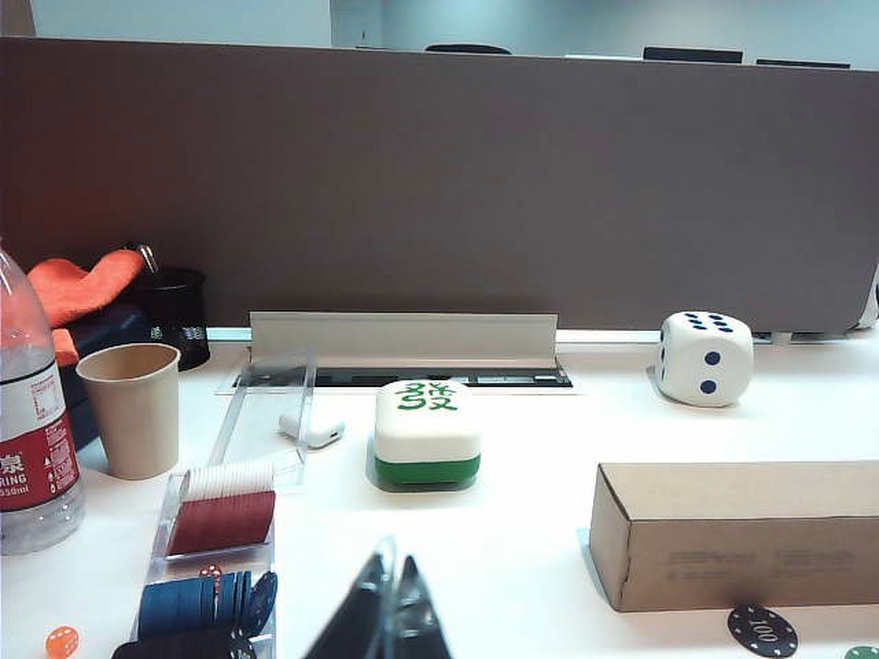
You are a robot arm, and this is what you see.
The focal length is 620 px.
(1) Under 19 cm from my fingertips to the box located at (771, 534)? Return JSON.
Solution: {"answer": false}
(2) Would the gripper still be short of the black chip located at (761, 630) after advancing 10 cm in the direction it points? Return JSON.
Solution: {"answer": true}
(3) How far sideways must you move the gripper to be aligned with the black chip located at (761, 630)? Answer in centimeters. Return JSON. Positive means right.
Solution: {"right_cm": 19.2}
